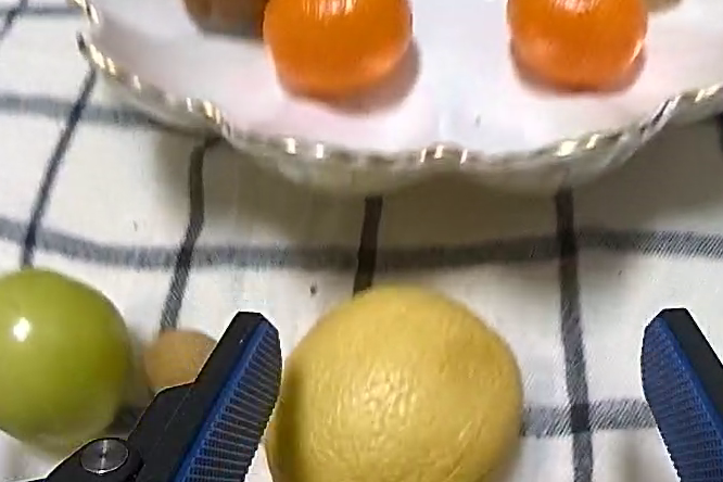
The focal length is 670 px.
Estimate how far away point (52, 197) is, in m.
0.204
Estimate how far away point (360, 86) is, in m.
0.208
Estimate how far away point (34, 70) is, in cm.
23.6
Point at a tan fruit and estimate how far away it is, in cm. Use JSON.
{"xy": [176, 356], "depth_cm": 15.9}
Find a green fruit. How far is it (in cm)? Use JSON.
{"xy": [49, 362], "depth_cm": 13.4}
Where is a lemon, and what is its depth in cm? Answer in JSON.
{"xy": [396, 411], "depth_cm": 12.5}
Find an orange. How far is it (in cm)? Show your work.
Pixel: (340, 24)
Opposite edges: (264, 12), (410, 48)
Size in pixels = sqrt((410 - 264)**2 + (48 - 12)**2) = 150 px
Physical size ~ 4.8 cm
Distance from the camera = focal length * physical size / size in pixels = 670 * 4.8 / 150 = 21.4 cm
